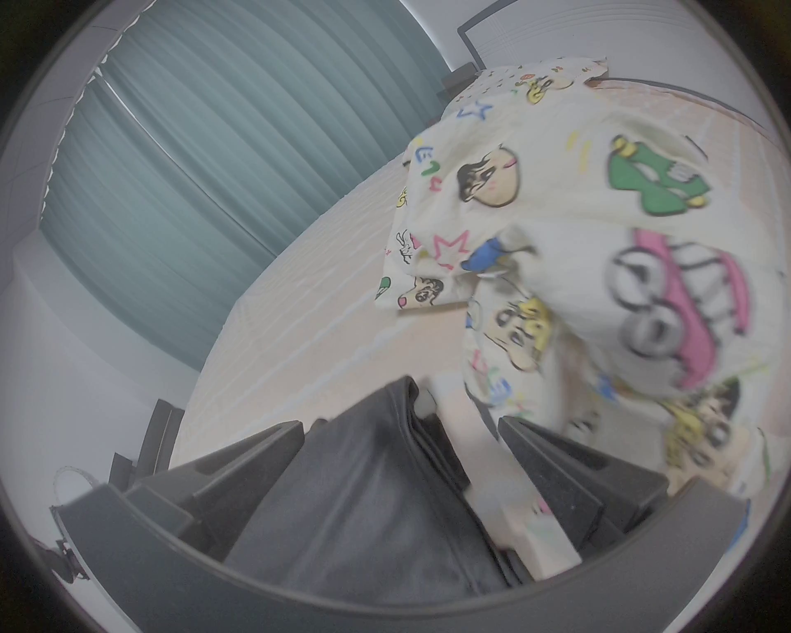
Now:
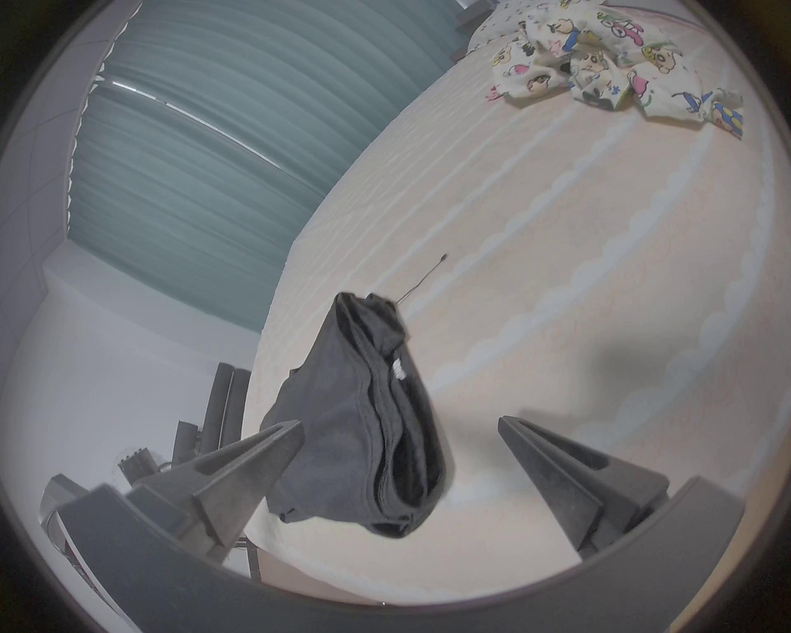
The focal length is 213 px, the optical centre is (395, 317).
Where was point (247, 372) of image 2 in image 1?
[182, 412]
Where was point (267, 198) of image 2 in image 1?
[220, 246]
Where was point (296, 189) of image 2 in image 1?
[250, 243]
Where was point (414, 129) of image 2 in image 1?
[334, 240]
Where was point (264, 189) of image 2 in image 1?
[219, 237]
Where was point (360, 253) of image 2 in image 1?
[233, 424]
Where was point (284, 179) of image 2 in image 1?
[238, 231]
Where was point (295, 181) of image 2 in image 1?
[249, 234]
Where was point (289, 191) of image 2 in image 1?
[242, 243]
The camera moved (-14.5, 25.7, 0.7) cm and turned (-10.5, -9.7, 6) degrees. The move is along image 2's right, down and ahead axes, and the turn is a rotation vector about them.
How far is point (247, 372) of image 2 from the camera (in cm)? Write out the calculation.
Same point in image 1: (182, 412)
Lens distortion: too large to triangulate
Depth by eye ≈ 184.1 cm
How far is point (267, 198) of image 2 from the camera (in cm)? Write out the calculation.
Same point in image 1: (220, 246)
Lens distortion: too large to triangulate
Depth by eye ≈ 128.0 cm
